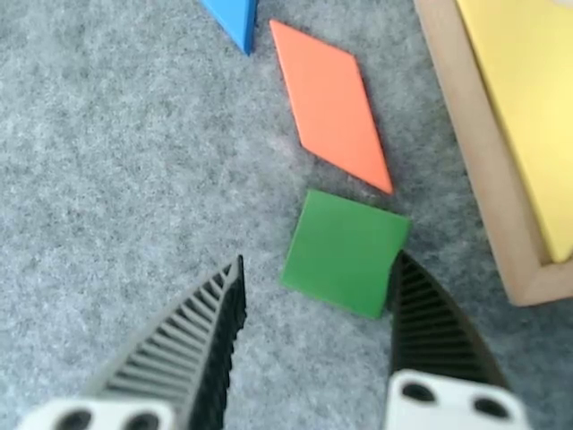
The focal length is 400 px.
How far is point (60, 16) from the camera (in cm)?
18.0
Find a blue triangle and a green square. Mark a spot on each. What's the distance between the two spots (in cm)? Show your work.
Blue triangle: at (233, 16), depth ≈ 14.9 cm
Green square: at (345, 253), depth ≈ 13.5 cm
Gap across the image ≈ 9.4 cm
Depth gap = 14.9 - 13.5 = 1.4 cm
Distance = √(gap across the image² + depth gap²) = √(9.4² + 1.4²) = 9.5 cm
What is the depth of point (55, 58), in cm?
17.9
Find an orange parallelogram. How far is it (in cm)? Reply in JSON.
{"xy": [331, 103], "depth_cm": 13.8}
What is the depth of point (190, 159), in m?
0.161
